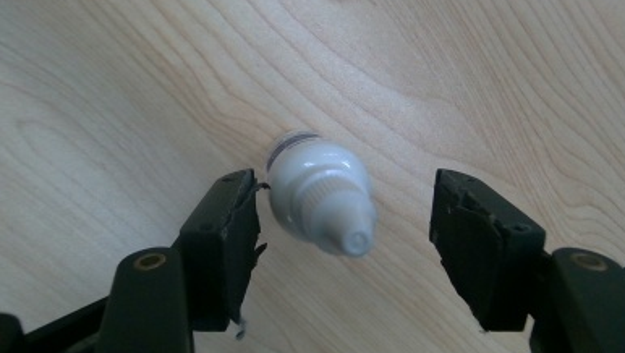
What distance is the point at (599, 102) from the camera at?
16.4 cm
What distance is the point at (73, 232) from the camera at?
14.0 cm
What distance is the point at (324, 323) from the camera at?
16.5 cm
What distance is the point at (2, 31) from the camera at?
12.3 cm
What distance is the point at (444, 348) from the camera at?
18.0 cm
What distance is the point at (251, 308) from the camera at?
15.8 cm
